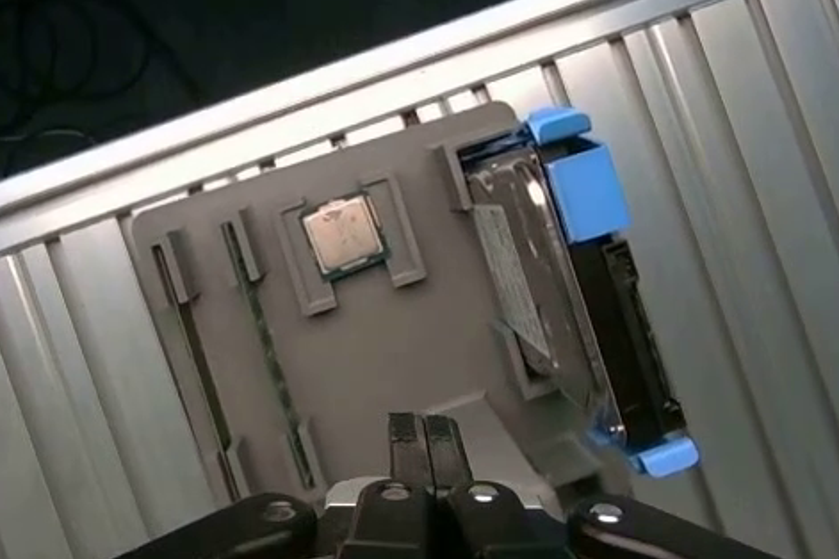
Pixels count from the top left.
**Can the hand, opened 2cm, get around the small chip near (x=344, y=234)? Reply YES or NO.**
NO.

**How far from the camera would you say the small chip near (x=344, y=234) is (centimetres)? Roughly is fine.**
35cm.

